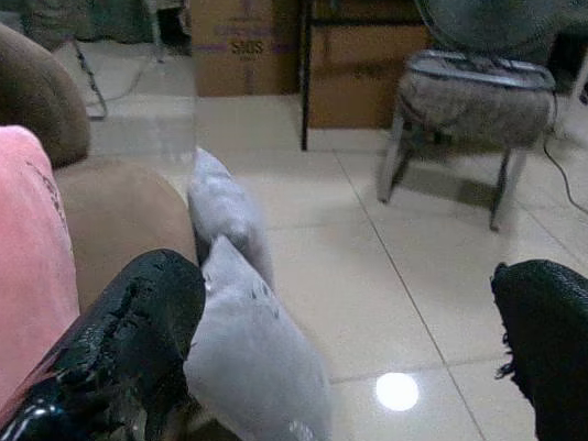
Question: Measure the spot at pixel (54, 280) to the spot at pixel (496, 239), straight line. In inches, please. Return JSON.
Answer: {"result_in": 48.8}

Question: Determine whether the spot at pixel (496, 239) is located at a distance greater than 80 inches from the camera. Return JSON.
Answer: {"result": false}

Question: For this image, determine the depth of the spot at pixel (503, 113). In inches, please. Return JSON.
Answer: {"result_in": 45.2}

